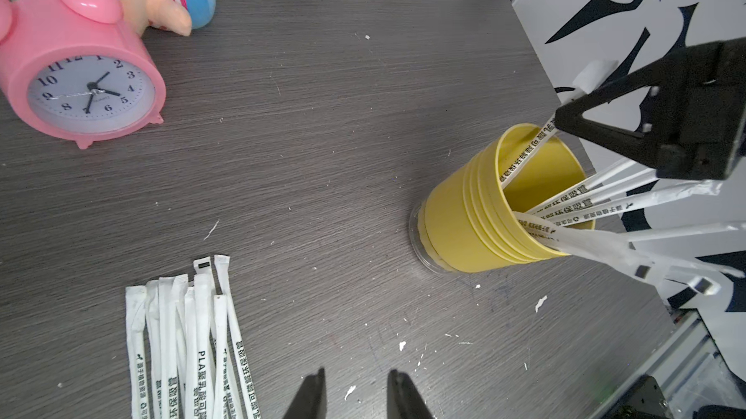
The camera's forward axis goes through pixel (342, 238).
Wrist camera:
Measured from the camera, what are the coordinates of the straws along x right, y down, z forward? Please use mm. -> (200, -20, 259)
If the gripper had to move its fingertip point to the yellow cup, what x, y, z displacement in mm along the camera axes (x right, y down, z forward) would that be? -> (104, -63, 164)
